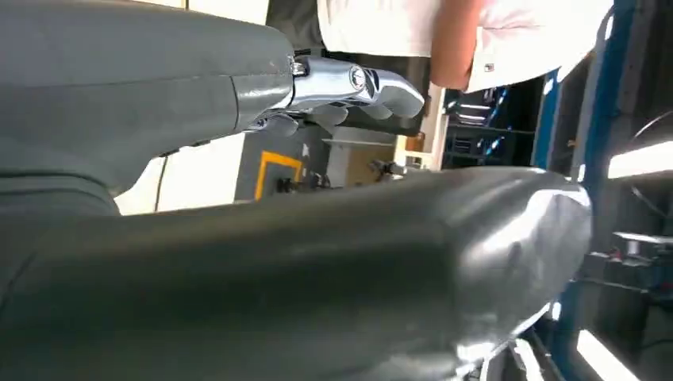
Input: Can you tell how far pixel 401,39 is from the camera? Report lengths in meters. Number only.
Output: 0.848
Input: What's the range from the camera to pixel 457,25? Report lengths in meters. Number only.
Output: 0.767
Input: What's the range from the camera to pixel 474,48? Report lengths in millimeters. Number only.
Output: 795
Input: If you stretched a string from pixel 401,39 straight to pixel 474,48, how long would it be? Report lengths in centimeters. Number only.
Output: 17.2
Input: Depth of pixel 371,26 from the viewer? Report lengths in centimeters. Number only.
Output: 82.3
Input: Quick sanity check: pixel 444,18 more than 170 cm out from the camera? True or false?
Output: false
